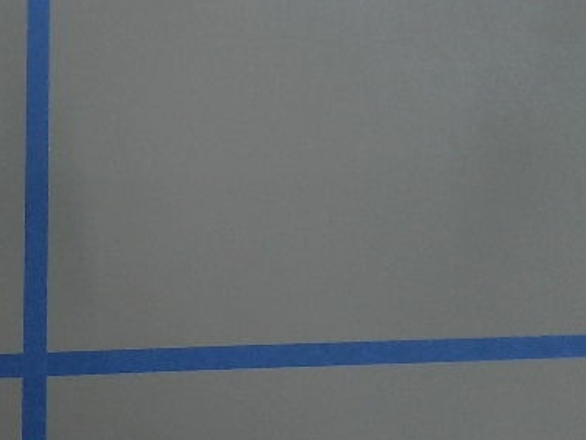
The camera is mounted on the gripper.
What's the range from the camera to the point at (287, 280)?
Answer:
Roughly 322mm.
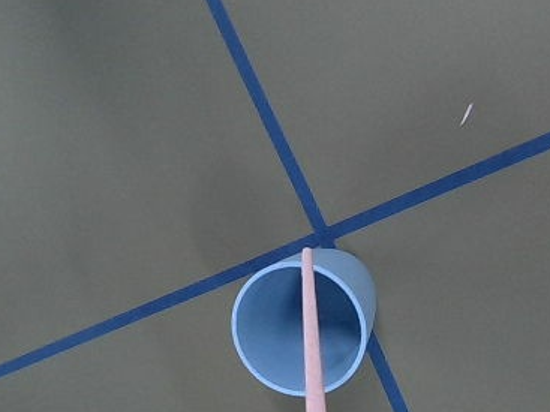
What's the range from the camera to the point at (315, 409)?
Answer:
Roughly 225mm.
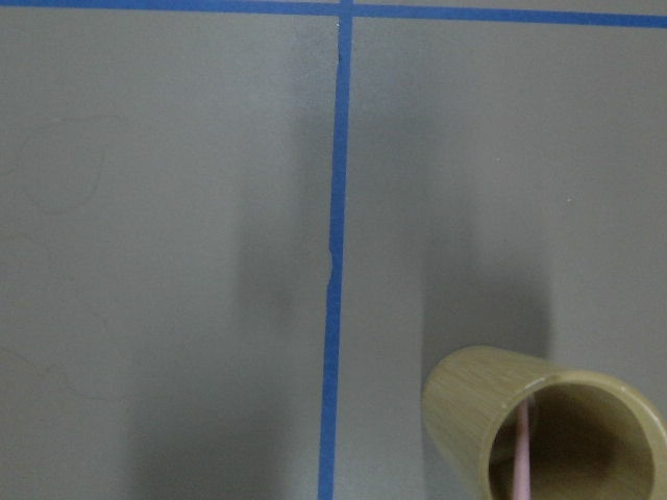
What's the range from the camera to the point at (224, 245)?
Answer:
Roughly 333mm.
